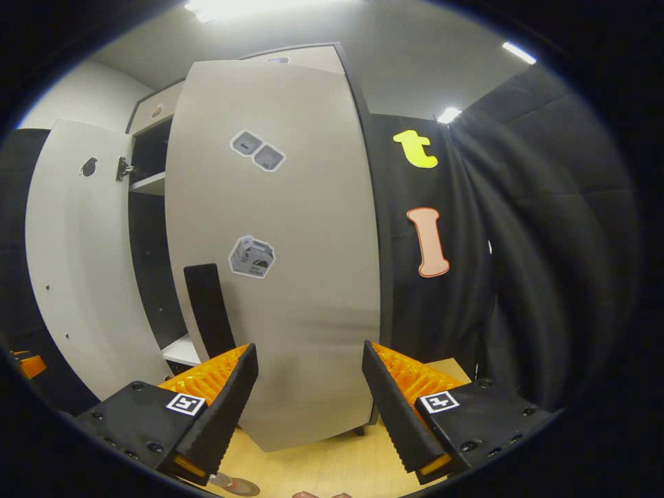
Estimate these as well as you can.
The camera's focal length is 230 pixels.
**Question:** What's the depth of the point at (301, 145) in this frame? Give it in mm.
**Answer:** roughly 259mm

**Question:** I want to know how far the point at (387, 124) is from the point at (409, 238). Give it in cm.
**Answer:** roughly 68.5cm

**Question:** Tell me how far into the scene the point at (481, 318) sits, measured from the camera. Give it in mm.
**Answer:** roughly 760mm

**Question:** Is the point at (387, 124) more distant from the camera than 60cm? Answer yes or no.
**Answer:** yes

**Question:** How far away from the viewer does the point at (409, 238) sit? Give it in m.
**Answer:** roughly 0.807m

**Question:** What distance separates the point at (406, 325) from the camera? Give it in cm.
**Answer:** roughly 77.9cm

